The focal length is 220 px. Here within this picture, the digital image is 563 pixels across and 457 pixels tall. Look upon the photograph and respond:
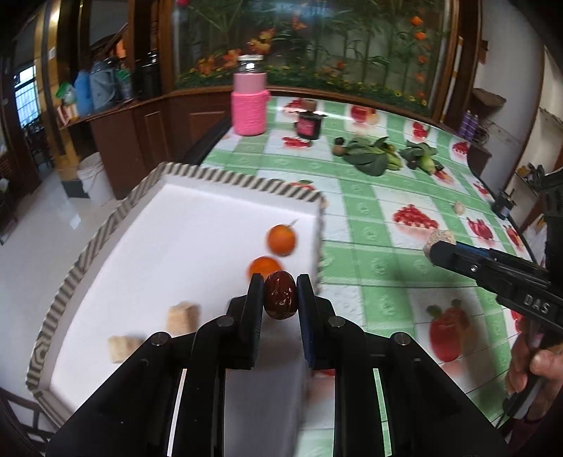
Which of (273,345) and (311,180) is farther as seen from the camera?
(311,180)

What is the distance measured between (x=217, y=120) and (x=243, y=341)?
1.369m

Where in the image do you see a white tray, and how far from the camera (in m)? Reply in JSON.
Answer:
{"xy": [106, 225], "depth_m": 0.176}

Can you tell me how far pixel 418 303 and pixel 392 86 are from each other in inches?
57.82

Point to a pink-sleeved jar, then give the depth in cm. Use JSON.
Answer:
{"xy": [249, 105], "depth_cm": 40.1}

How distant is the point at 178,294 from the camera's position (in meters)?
0.179

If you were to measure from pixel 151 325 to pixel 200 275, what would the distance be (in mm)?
69

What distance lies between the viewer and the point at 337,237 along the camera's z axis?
258 millimetres

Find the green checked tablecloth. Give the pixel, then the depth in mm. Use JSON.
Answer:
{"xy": [387, 281], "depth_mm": 215}

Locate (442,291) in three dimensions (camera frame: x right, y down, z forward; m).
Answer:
(0.202, 0.076, 0.204)

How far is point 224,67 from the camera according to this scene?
977 mm

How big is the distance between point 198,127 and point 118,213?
1240 millimetres

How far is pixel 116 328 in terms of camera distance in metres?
0.141

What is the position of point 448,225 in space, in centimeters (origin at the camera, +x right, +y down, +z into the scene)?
(29.5, -0.7, 29.3)

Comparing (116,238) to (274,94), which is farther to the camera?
(274,94)

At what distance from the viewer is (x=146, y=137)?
3.640ft

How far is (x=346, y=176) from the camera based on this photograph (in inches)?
14.18

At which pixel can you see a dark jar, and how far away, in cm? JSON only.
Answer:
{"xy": [310, 125], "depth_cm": 43.8}

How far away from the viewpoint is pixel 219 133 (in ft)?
1.466

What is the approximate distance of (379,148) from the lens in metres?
0.412

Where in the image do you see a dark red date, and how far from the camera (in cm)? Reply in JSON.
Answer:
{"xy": [280, 299], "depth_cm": 11.0}

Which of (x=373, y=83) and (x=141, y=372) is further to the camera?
(x=373, y=83)
